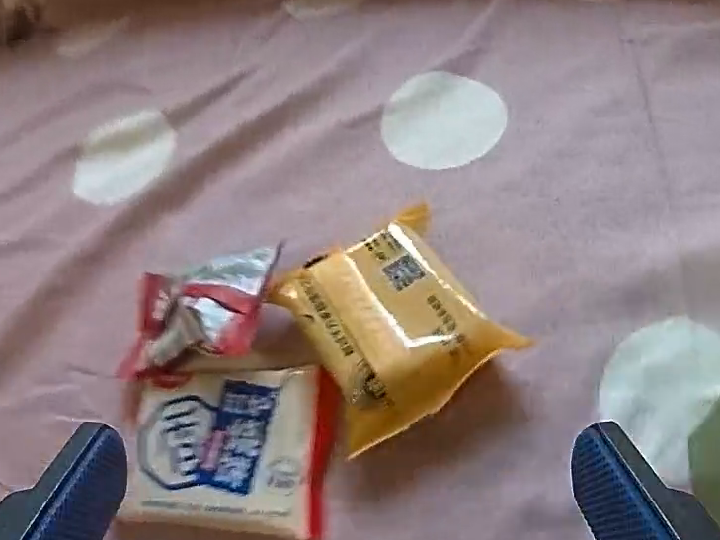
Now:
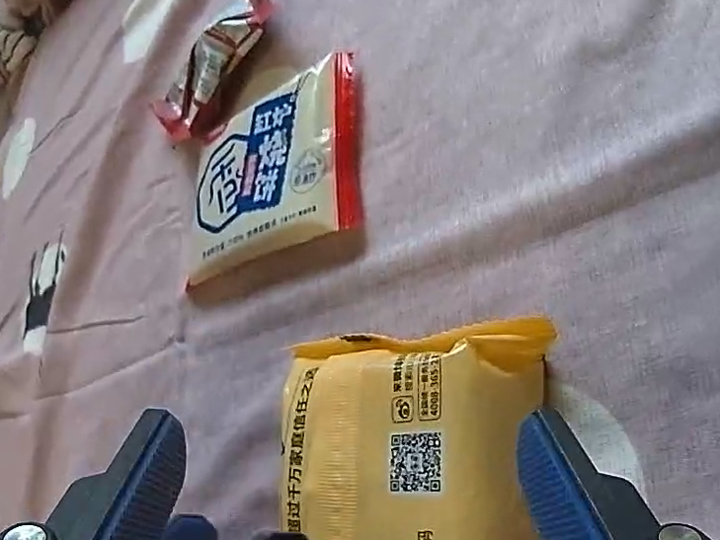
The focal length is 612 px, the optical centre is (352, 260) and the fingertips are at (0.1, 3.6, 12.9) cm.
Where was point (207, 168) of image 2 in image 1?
[158, 414]
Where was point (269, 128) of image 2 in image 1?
[241, 413]
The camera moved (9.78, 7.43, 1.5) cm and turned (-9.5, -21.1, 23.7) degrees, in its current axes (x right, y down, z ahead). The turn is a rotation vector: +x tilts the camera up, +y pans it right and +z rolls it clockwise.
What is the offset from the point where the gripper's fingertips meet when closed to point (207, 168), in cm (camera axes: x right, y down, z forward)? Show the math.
In image 1: (158, 414)
Lens distortion: noticeable, but triangulation still works here
Without the rotation = (158, 414) rotated by (9.5, 21.1, -23.7) degrees = (439, 324)
Disparity in x = 439 - 207 = 232 px
Pixels from centre = 439 - 352 = 87 px
Depth = (focal length * move right - pixels from centre * move ahead) / disparity = (612 * 9.78 - 87 * 1.5) / 232 = (5985.36 - 130.5) / 232 = 5854.86 / 232 = 25.2 cm
Right of the camera = (x - centre x) * depth / focal length = (207 - 352) * 25.2 / 612 = -6.0 cm
Down from the camera = (y - centre y) * depth / focal length = (168 - 260) * 25.2 / 612 = -3.8 cm
Offset = (right, down, depth) - fingertips = (-6.0, -3.8, 25.2) - (0.1, 3.6, 12.9) = (-6.1, -7.4, 12.3) cm
Between the fingers? no
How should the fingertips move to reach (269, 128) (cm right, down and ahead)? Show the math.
In image 1: (241, 413)
Lens distortion: small
Without the rotation = (241, 413) rotated by (9.5, 21.1, -23.7) degrees = (513, 297)
Disparity in x = 513 - 269 = 244 px
Pixels from centre = 513 - 352 = 161 px
Depth = (focal length * move right - pixels from centre * move ahead) / disparity = (612 * 9.78 - 161 * 1.5) / 244 = (5985.36 - 241.5) / 244 = 5743.86 / 244 = 23.5 cm
Right of the camera = (x - centre x) * depth / focal length = (269 - 352) * 23.5 / 612 = -3.2 cm
Down from the camera = (y - centre y) * depth / focal length = (128 - 260) * 23.5 / 612 = -5.1 cm
Offset = (right, down, depth) - fingertips = (-3.2, -5.1, 23.5) - (0.1, 3.6, 12.9) = (-3.3, -8.7, 10.6) cm
Between the fingers? no
